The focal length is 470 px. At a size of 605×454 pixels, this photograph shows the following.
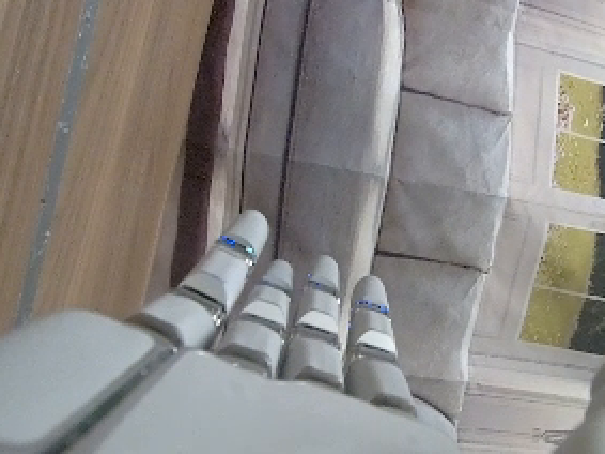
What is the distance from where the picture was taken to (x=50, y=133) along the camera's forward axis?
326mm

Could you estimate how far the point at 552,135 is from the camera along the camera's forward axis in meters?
0.568

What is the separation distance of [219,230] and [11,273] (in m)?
0.283

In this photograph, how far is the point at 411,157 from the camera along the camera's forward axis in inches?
22.32

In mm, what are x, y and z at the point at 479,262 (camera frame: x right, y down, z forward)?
(226, 41, 570)

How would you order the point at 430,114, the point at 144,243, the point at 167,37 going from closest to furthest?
the point at 167,37, the point at 144,243, the point at 430,114

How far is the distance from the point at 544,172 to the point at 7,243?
1.747ft

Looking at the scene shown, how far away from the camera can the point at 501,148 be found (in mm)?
562

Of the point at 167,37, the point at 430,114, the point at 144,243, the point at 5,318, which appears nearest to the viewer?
the point at 5,318

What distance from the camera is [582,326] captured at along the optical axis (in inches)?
21.95

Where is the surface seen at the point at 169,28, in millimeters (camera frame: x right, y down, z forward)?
(-112, -163, 484)

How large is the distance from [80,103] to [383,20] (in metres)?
0.374

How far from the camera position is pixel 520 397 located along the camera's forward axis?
22.84 inches

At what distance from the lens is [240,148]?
1.915ft

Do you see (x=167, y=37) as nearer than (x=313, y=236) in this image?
Yes

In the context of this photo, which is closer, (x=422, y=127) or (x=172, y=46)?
(x=172, y=46)

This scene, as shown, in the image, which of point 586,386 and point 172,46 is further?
point 586,386

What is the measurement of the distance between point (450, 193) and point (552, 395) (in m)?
0.297

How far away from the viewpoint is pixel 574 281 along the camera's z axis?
54.8 cm

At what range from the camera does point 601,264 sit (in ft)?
1.779

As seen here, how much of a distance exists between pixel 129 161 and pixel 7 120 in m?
0.166

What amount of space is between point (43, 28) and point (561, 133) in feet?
1.767

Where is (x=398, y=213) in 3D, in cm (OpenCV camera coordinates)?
(12.1, -1.5, 57.6)
